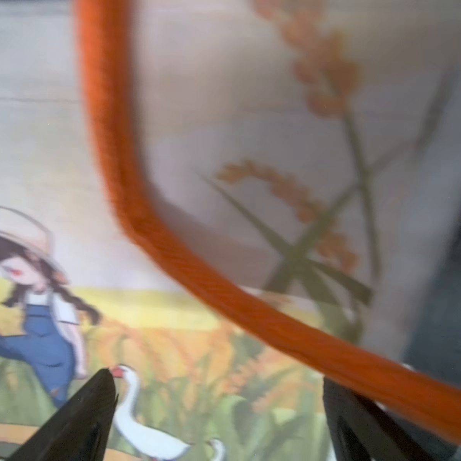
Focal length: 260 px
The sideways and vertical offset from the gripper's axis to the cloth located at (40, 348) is 0.095 metres left and 0.023 metres down.
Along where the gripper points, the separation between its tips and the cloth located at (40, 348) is 0.033 metres.
